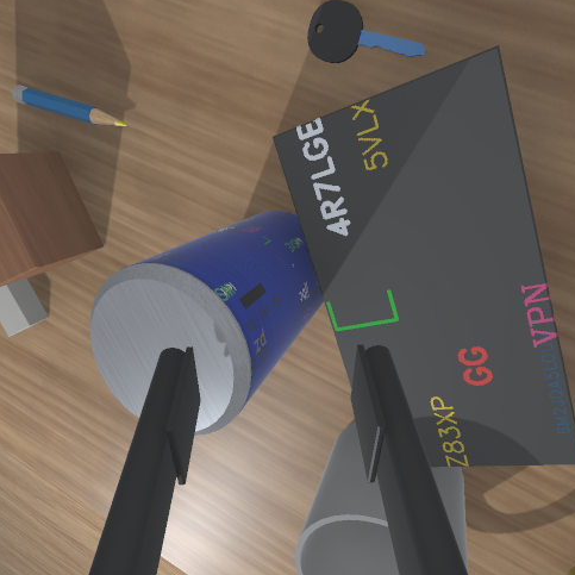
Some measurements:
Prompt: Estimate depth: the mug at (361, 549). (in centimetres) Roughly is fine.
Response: 26 cm.

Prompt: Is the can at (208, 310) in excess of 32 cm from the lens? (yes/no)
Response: No.

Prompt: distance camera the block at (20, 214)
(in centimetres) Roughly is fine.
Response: 24 cm.

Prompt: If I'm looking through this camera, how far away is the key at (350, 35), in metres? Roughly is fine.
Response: 0.20 m.

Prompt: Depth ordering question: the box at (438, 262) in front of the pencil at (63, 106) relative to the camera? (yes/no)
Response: Yes.

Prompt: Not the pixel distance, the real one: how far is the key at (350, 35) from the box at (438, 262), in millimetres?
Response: 117 mm.

